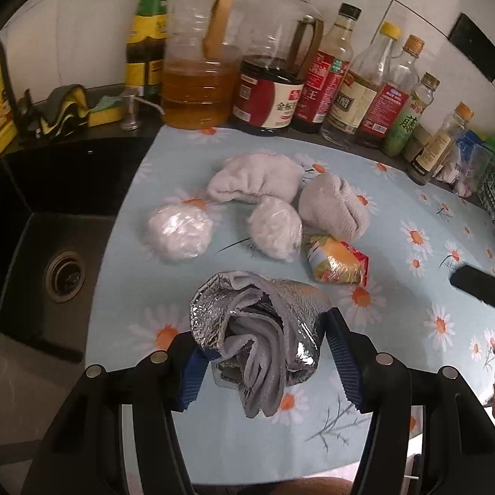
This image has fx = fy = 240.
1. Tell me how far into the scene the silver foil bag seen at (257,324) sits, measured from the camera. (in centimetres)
9 centimetres
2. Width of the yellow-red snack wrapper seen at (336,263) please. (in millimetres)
41 millimetres
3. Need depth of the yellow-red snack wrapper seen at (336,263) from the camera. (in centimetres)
22 centimetres
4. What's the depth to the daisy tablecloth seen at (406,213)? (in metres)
0.33 metres
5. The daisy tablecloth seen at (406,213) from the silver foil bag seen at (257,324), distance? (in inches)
13 inches
